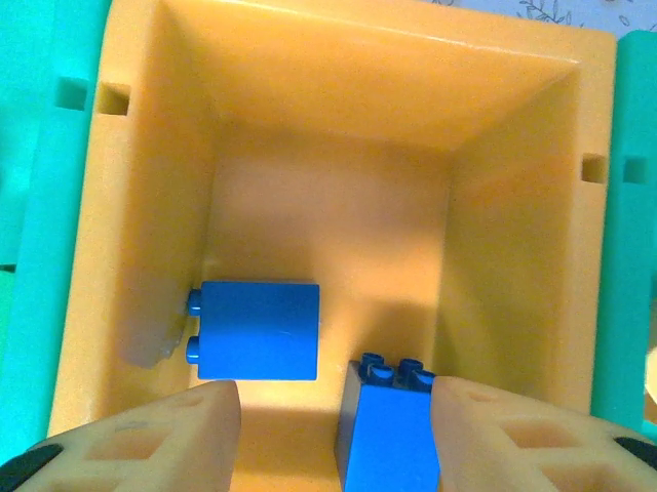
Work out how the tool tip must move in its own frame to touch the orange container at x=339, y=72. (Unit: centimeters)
0.1 to the right, 6.8 up and 5.4 forward
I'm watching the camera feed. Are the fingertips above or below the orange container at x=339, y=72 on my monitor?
below
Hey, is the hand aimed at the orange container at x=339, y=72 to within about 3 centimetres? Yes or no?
no
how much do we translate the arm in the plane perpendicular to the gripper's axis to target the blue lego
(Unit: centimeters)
2.1 to the right and 4.0 down
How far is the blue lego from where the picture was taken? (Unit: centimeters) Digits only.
13.2
